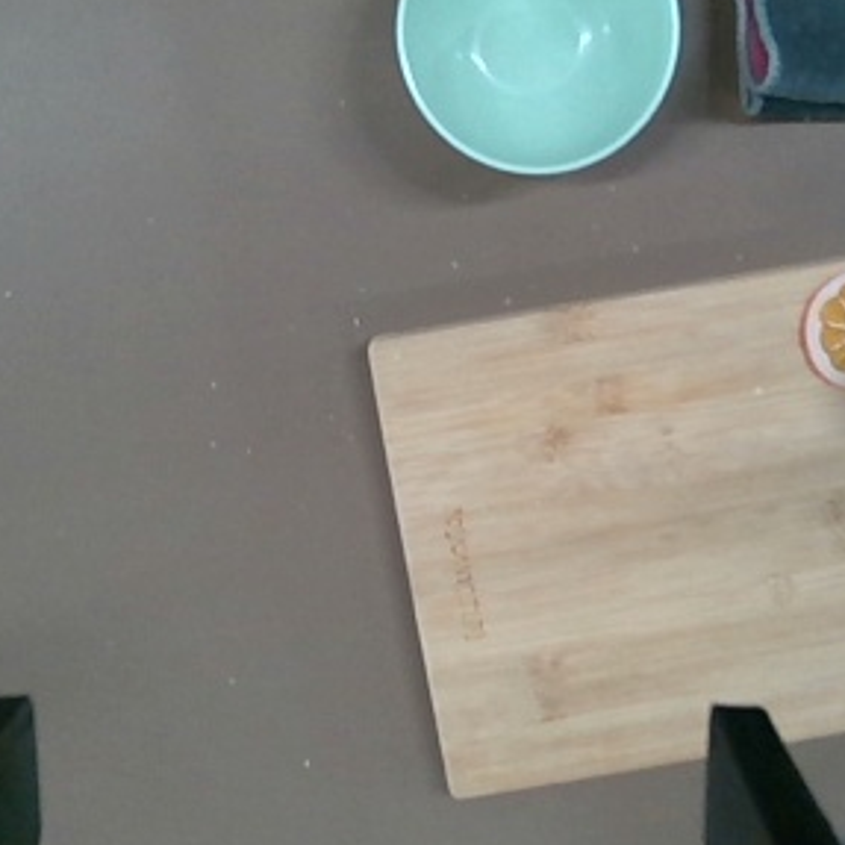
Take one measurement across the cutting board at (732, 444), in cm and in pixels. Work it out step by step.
True size ≈ 23.3 cm
Edge pixels: (705, 283), (783, 733)
Apparent size = √((783 - 705)² + (733 - 283)²) = 457 px
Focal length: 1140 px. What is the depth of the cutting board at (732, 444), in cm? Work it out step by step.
Distance from the camera = focal length × true size / apparent size = 1140 × 23.3 / 457 = 58.1 cm
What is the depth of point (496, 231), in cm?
54.7
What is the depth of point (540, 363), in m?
0.542
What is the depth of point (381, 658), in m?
0.575
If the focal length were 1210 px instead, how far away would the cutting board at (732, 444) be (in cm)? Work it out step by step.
Distance from the camera = focal length × true size / apparent size = 1210 × 23.3 / 457 = 61.7 cm
